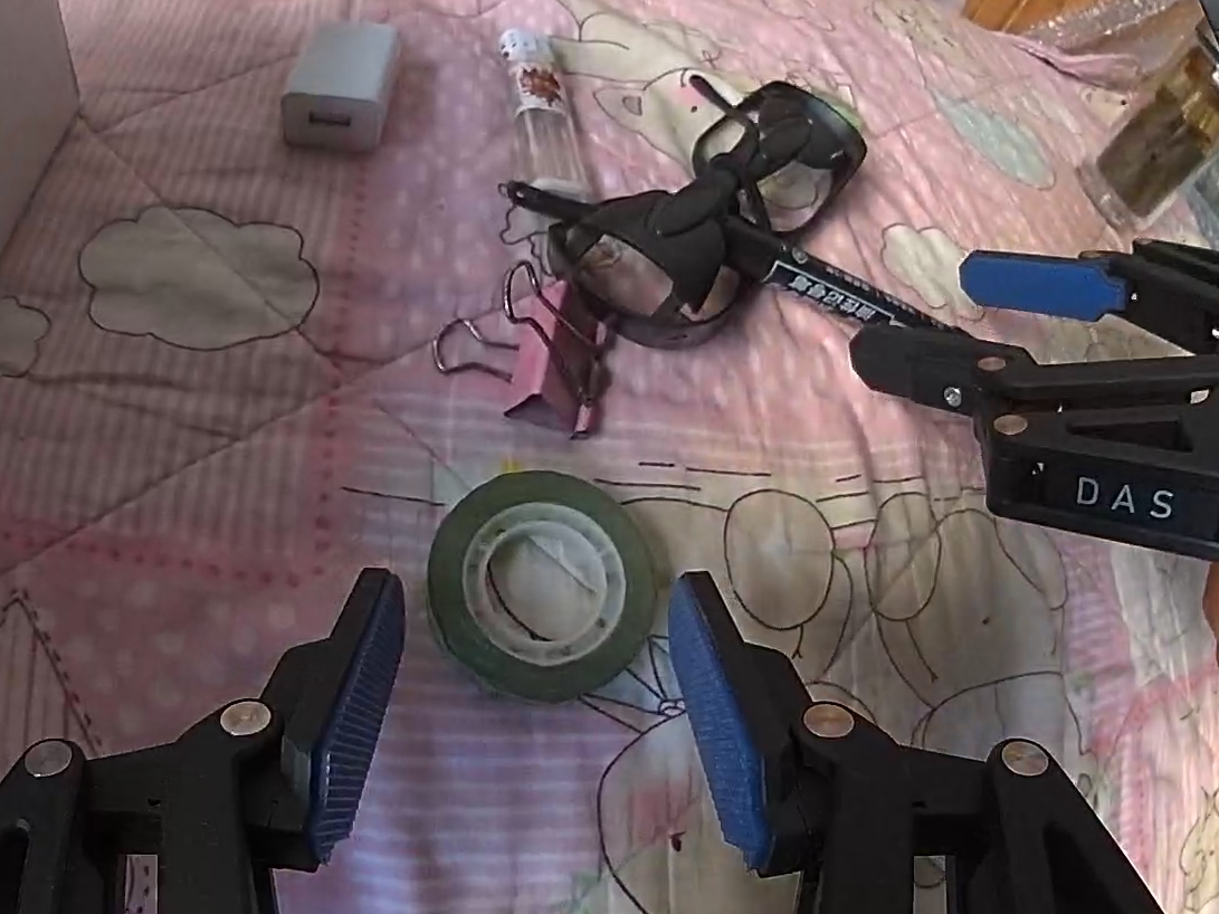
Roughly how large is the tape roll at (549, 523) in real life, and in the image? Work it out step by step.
Physical size ≈ 4.9 cm
Edges: (459, 504), (622, 667)
Size in pixels = √((622 - 459)² + (667 - 504)²) = 231 px
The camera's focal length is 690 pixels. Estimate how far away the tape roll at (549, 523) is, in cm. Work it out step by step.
Distance from the camera = focal length · physical size / size in pixels = 690 · 4.9 / 231 = 14.6 cm
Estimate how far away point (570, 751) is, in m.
0.128
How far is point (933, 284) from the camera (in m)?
0.227
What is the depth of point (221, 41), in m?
0.200
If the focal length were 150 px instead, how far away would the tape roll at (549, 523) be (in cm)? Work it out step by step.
Distance from the camera = focal length · physical size / size in pixels = 150 · 4.9 / 231 = 3.2 cm
